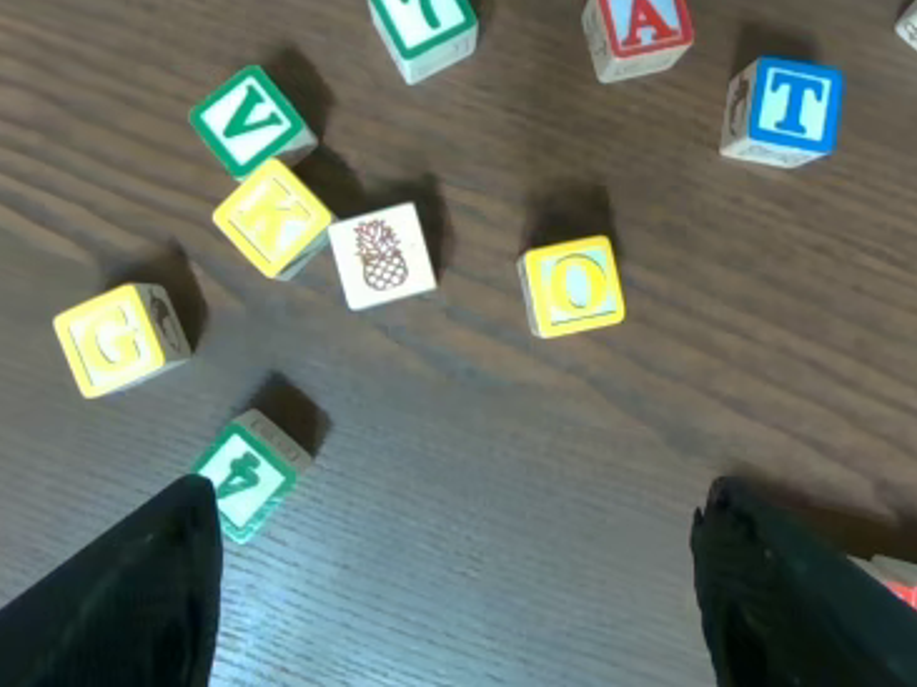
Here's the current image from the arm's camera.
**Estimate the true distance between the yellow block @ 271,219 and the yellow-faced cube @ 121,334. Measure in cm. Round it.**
about 6 centimeters

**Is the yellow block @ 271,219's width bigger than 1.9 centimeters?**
yep

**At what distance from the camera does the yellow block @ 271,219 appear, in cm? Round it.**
about 27 centimeters

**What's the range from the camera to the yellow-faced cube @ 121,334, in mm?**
about 271 millimeters

